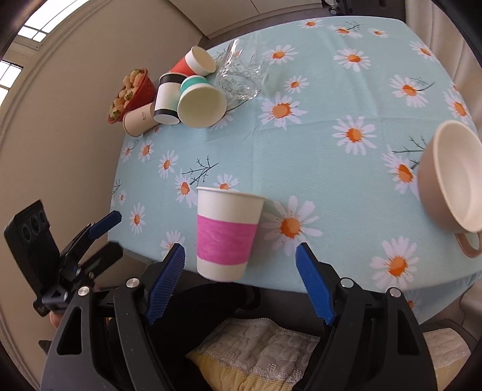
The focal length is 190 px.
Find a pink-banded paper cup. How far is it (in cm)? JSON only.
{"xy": [228, 215], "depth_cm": 16.6}
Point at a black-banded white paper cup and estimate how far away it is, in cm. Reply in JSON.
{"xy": [169, 82], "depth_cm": 28.0}
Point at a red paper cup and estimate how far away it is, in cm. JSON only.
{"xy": [198, 61], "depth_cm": 27.1}
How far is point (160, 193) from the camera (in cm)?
31.6
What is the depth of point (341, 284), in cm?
7.0
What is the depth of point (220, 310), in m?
0.432
